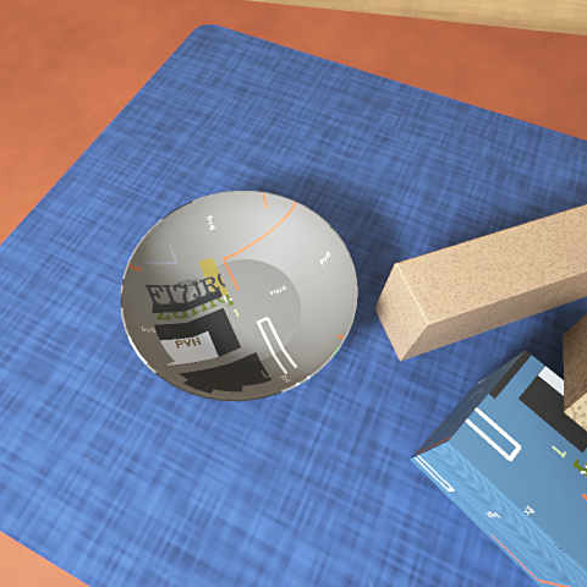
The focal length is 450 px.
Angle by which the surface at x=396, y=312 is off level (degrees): 90°
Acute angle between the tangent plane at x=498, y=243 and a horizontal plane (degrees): 0°
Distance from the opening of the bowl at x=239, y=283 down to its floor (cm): 3.4 cm
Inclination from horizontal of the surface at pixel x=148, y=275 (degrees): 50°
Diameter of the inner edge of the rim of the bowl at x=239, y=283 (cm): 13.3 cm
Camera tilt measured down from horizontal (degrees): 63°
